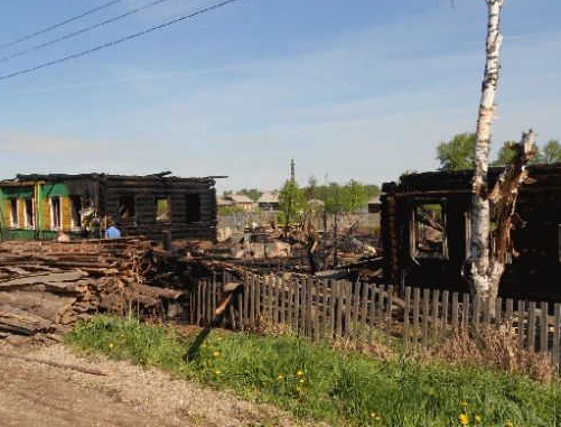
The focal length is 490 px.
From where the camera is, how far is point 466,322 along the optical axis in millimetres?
7131

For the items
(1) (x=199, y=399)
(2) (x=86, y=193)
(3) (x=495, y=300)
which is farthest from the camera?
(2) (x=86, y=193)

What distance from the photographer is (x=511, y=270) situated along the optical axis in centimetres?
1146

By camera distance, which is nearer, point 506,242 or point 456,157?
point 506,242

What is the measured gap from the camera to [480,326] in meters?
7.04

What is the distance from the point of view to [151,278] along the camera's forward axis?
37.9ft

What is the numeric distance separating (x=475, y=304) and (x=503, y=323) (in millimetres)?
447

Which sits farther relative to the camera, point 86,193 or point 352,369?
point 86,193

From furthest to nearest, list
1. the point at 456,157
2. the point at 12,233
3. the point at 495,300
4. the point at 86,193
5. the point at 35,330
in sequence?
the point at 456,157 → the point at 12,233 → the point at 86,193 → the point at 35,330 → the point at 495,300

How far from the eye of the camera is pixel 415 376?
20.6 ft

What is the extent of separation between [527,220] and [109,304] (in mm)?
9577

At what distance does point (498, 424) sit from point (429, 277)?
7872 millimetres

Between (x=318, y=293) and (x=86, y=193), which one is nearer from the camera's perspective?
(x=318, y=293)

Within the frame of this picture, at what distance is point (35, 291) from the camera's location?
33.2 ft

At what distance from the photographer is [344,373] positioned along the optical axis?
246 inches

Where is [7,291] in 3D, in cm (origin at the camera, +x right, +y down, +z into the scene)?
(-592, 170, 1039)

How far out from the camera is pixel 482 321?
23.8ft

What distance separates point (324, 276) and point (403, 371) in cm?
847

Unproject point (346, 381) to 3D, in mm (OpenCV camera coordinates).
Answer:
(835, 2127, 6097)

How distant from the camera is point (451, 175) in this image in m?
12.2

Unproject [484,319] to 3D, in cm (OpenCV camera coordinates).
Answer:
(298, 156, 711)

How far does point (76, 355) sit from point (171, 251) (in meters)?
3.93

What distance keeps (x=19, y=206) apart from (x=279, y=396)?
2241 cm
